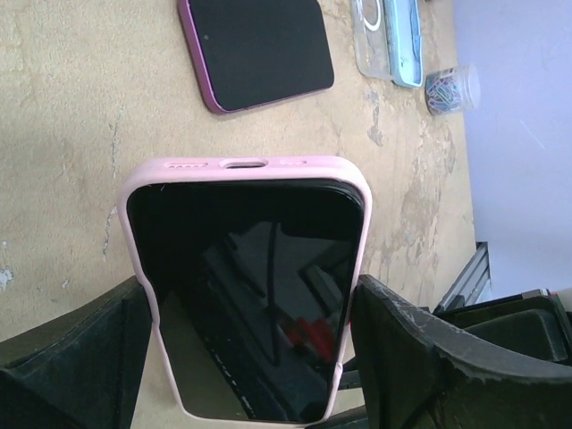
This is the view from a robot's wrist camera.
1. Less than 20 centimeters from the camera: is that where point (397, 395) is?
Yep.
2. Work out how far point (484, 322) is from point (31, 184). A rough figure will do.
Approx. 21 centimeters.
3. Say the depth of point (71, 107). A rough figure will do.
Approx. 16 centimeters.
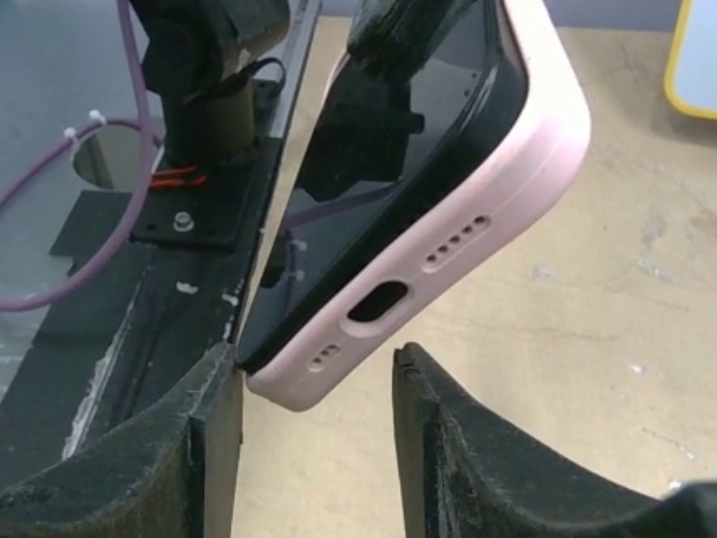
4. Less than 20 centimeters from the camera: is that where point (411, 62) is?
Yep.
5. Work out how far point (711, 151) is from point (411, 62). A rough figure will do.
Approx. 47 centimeters.
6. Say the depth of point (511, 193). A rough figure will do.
Approx. 10 centimeters.
